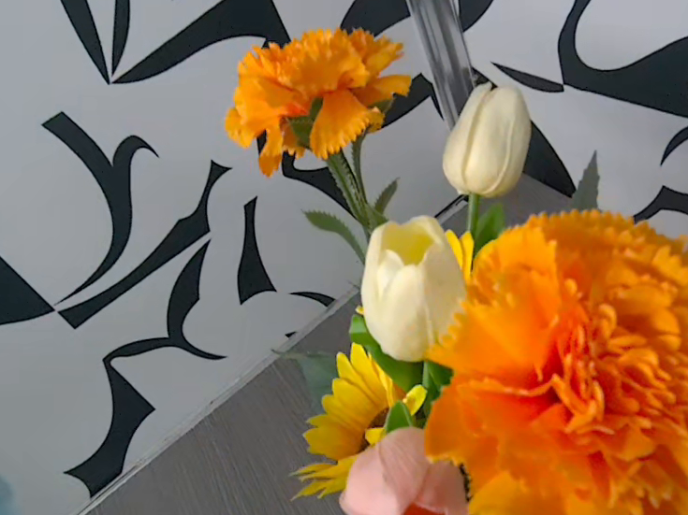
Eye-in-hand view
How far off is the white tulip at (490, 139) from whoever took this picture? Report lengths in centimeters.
~25.6 centimeters
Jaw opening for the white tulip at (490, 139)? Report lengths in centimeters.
~3.3 centimeters
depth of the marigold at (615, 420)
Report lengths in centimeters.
~11.7 centimeters
